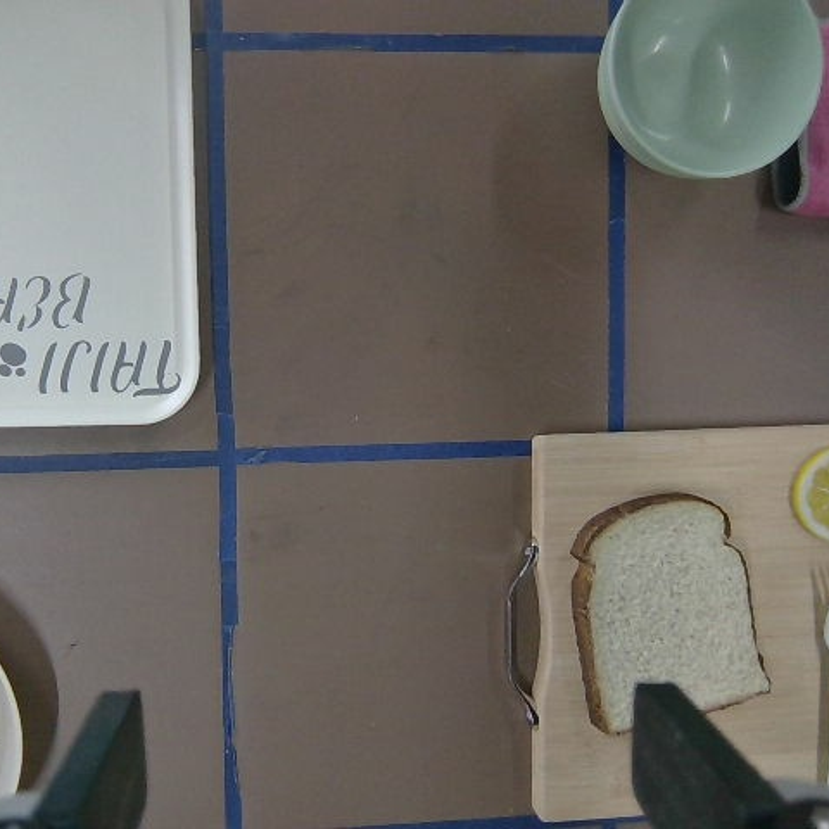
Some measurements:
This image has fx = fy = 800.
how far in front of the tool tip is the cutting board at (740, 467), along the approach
327 millimetres.

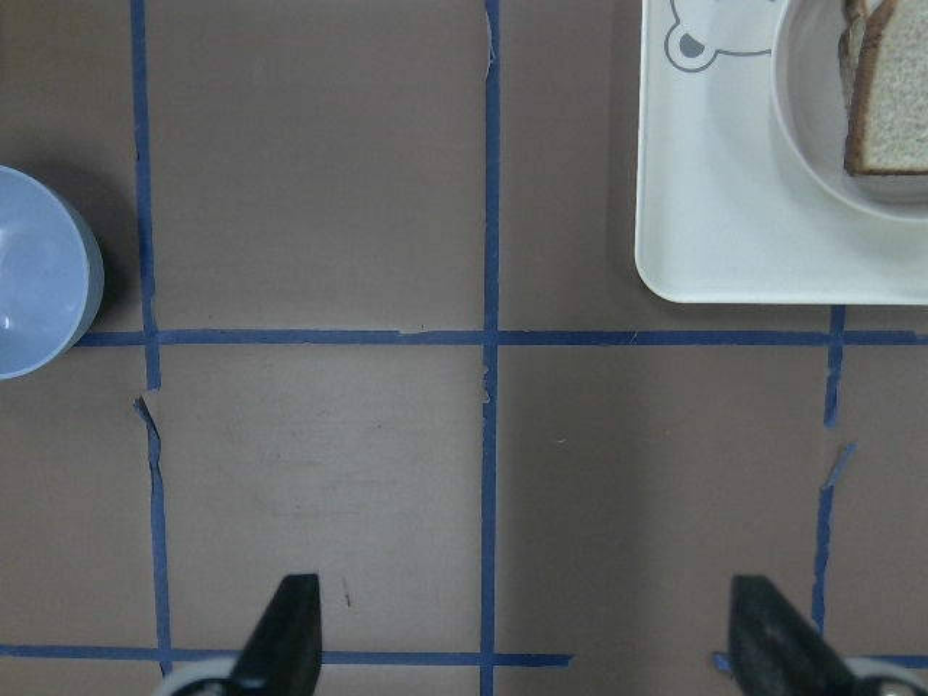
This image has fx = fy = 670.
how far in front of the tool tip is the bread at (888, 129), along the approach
283 millimetres.

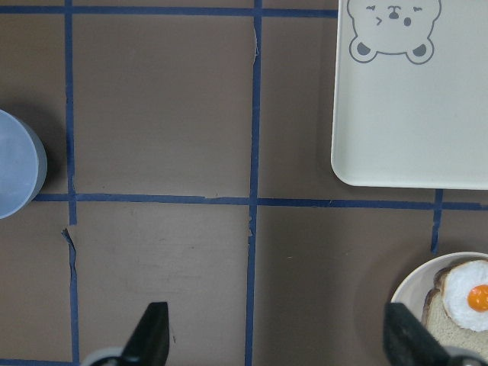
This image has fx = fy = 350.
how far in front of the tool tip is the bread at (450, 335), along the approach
297 millimetres.

